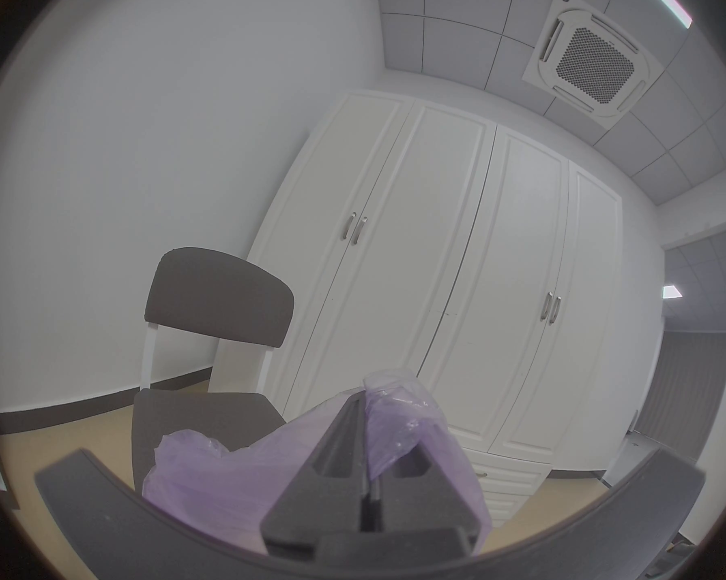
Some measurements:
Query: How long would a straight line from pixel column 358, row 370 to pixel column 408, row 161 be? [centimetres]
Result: ~81.3 centimetres
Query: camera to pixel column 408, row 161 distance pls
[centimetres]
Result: It's about 74.0 centimetres away.
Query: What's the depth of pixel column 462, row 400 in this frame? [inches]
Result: 25.4 inches or so.
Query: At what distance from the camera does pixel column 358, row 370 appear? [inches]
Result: Maybe 27.9 inches.
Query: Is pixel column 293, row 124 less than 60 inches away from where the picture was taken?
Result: yes
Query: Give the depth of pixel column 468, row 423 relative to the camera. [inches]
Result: The depth is 24.9 inches.
